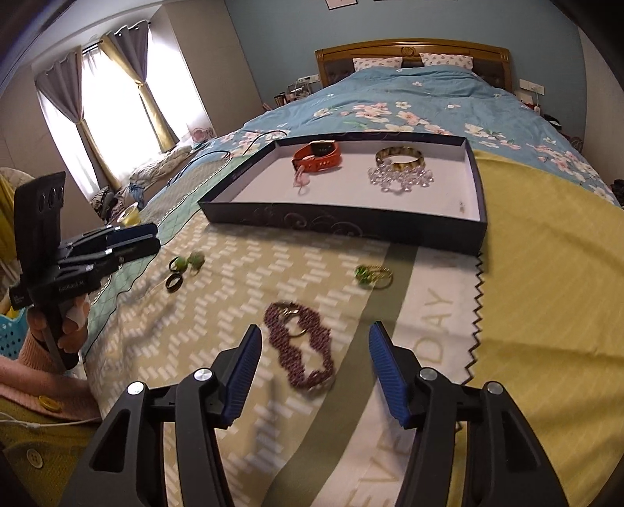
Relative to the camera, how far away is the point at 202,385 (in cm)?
6.8

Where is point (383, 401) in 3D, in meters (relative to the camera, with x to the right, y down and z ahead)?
(0.036, 0.068, 0.108)

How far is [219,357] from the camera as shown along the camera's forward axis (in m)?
0.090

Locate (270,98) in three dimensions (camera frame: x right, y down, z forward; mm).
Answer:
(-521, -2091, 2333)

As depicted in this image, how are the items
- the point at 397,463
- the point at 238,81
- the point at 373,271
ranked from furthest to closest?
the point at 238,81 > the point at 373,271 > the point at 397,463

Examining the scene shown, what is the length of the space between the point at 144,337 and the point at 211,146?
1131mm

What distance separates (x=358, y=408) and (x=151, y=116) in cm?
283.8

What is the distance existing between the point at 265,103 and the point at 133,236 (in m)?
3.041

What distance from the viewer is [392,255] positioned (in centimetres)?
17.2

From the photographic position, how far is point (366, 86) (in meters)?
1.199

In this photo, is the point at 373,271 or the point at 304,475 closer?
the point at 304,475

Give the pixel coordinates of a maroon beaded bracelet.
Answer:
(302,347)

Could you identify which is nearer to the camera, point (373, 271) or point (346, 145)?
point (373, 271)

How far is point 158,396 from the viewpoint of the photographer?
0.066 meters

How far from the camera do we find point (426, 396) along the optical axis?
0.220ft

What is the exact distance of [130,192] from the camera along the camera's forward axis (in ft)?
5.077

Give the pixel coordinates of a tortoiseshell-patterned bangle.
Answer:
(400, 157)

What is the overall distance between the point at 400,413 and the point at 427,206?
18.7cm

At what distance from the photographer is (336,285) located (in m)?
0.168
